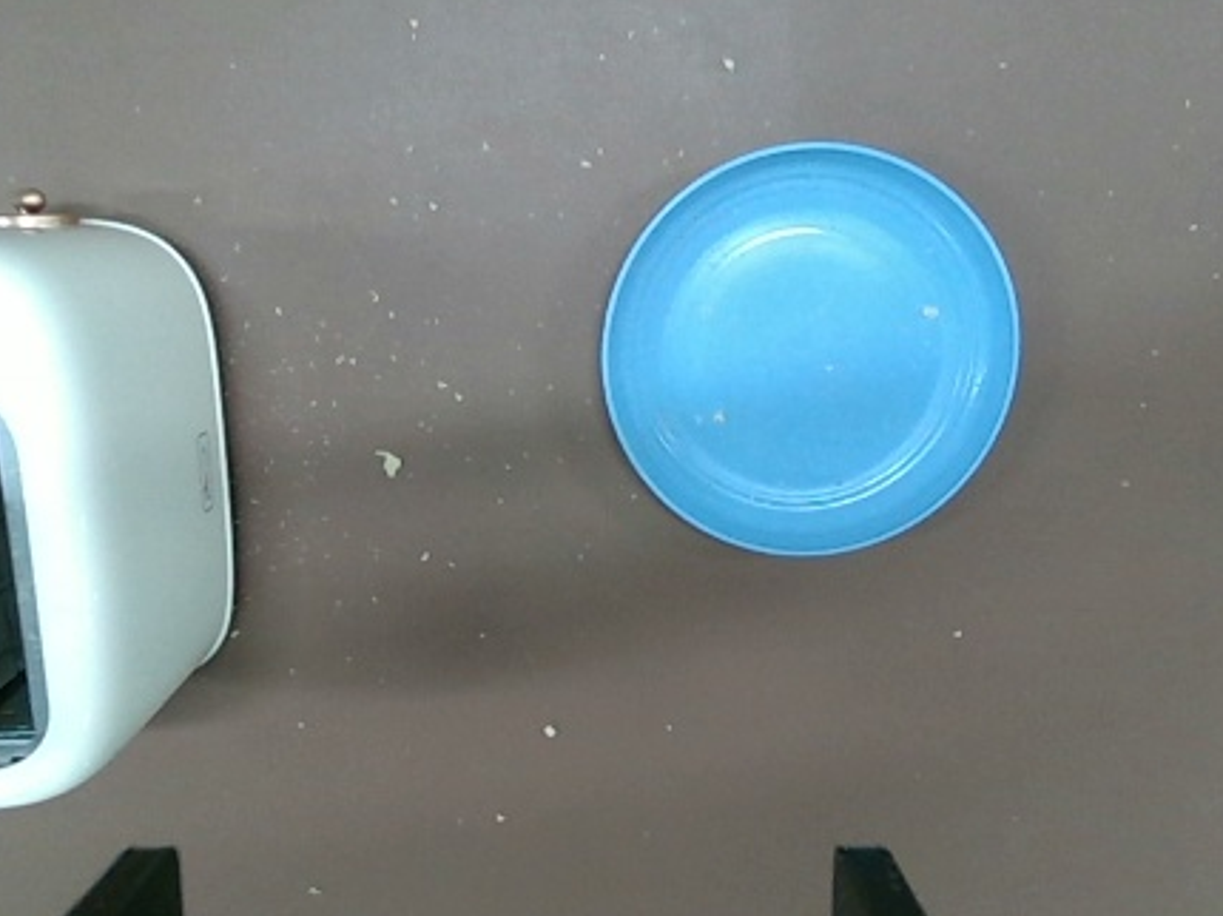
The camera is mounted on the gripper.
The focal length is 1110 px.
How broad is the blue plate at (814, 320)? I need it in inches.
Something like 7.8 in.
